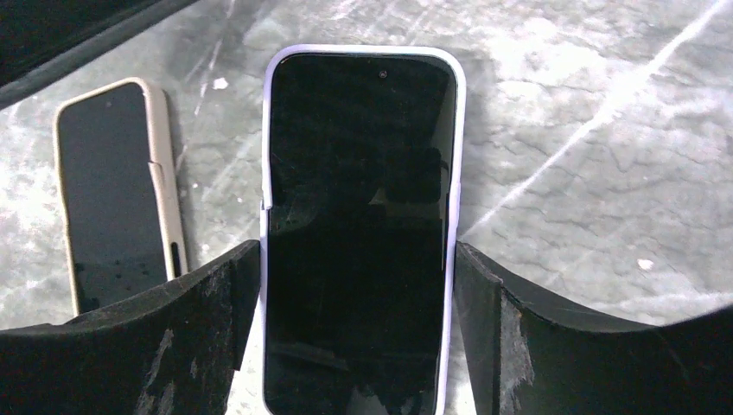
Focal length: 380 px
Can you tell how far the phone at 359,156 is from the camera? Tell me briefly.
In this image, the depth of the phone at 359,156 is roughly 0.137 m.

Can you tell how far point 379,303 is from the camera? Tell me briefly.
In this image, the depth of point 379,303 is roughly 0.143 m.

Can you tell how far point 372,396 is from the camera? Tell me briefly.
In this image, the depth of point 372,396 is roughly 0.147 m.

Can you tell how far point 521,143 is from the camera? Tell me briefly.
In this image, the depth of point 521,143 is roughly 0.146 m.

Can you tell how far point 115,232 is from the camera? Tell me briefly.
In this image, the depth of point 115,232 is roughly 0.197 m.

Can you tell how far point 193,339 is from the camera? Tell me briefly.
In this image, the depth of point 193,339 is roughly 0.089 m.

